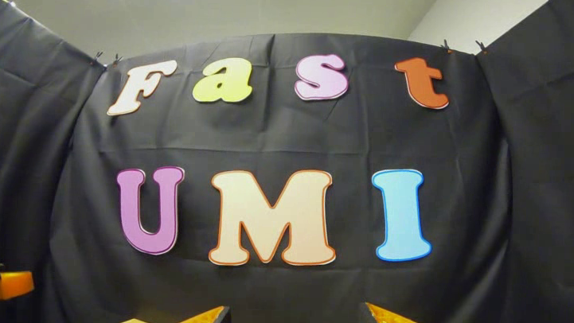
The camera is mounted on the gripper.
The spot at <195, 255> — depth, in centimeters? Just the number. 68.4
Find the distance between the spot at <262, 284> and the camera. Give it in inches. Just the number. 25.5
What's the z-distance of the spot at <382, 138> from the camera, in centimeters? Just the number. 80.0
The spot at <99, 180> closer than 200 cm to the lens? yep
